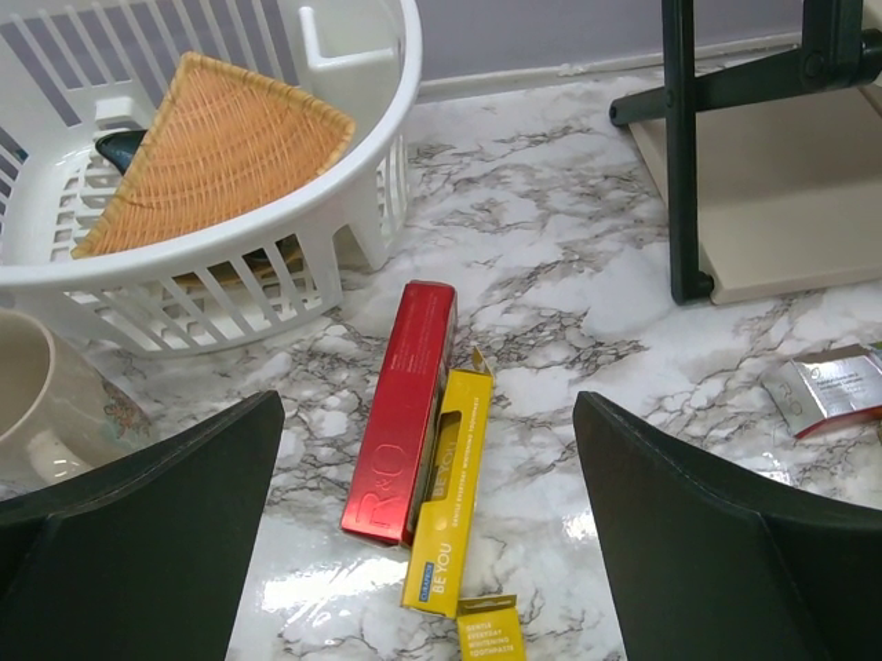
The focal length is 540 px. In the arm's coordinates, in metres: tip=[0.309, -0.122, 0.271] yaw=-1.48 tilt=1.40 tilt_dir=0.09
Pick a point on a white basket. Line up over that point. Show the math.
White basket: pixel (365, 83)
Going straight down, the gripper lands at: (441, 540)
Error right in the image ≈ -0.065 m
Error up in the image ≈ 0.369 m
Image right, in the arm's axes = (cos(yaw), sin(yaw)) = (cos(-1.48), sin(-1.48)) = (0.091, -0.996)
Image up, in the arm's axes = (-sin(yaw), cos(yaw)) = (0.996, 0.091)
Move = error right * image right + error up * image up = -0.065 * (0.091, -0.996) + 0.369 * (0.996, 0.091) = (0.362, 0.098) m
Goal = tip + move = (0.309, -0.122) + (0.362, 0.098) = (0.671, -0.024) m
Length of the move = sqrt(0.362^2 + 0.098^2) = 0.375 m
Lined up to begin with (within 0.02 m)? 0.375 >= 0.02, so no
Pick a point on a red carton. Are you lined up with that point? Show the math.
Red carton: pixel (403, 413)
Going straight down, the gripper lands at: (441, 540)
Error right in the image ≈ -0.026 m
Error up in the image ≈ 0.081 m
Image right, in the arm's axes = (cos(yaw), sin(yaw)) = (cos(-1.48), sin(-1.48)) = (0.091, -0.996)
Image up, in the arm's axes = (-sin(yaw), cos(yaw)) = (0.996, 0.091)
Move = error right * image right + error up * image up = -0.026 * (0.091, -0.996) + 0.081 * (0.996, 0.091) = (0.078, 0.033) m
Goal = tip + move = (0.309, -0.122) + (0.078, 0.033) = (0.387, -0.089) m
Length of the move = sqrt(0.078^2 + 0.033^2) = 0.085 m
Lined up (within 0.02 m)? 0.085 >= 0.02, so no
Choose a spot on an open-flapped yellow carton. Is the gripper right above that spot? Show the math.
Open-flapped yellow carton: pixel (452, 496)
Going straight down, the gripper lands at: (441, 540)
Error right in the image ≈ 0.007 m
Error up in the image ≈ 0.028 m
Image right, in the arm's axes = (cos(yaw), sin(yaw)) = (cos(-1.48), sin(-1.48)) = (0.091, -0.996)
Image up, in the arm's axes = (-sin(yaw), cos(yaw)) = (0.996, 0.091)
Move = error right * image right + error up * image up = 0.007 * (0.091, -0.996) + 0.028 * (0.996, 0.091) = (0.029, -0.004) m
Goal = tip + move = (0.309, -0.122) + (0.029, -0.004) = (0.338, -0.126) m
Length of the move = sqrt(0.029^2 + (-0.004)^2) = 0.029 m
Lined up (within 0.02 m)? 0.029 >= 0.02, so no
